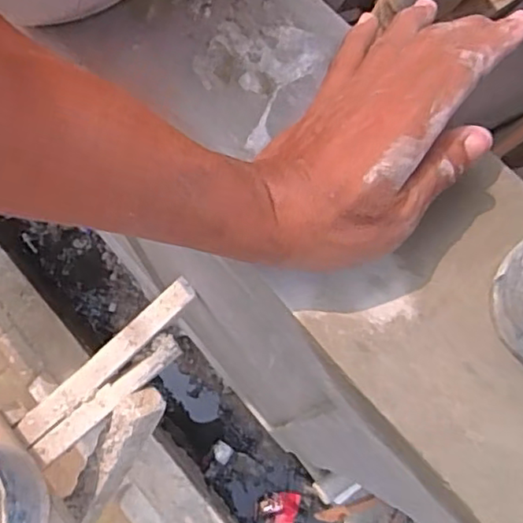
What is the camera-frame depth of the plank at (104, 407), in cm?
87.1
